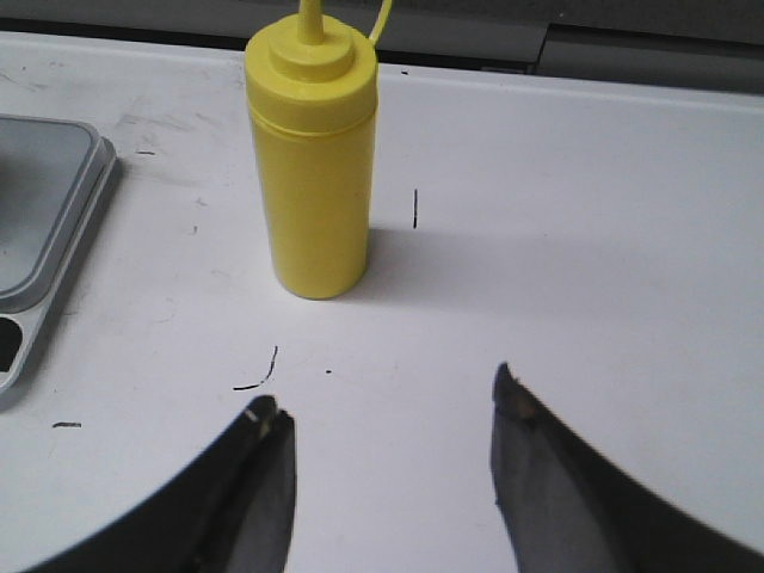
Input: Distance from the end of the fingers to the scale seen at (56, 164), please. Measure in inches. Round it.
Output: 14
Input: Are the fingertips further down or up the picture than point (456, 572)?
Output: up
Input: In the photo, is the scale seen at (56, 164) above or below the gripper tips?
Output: above
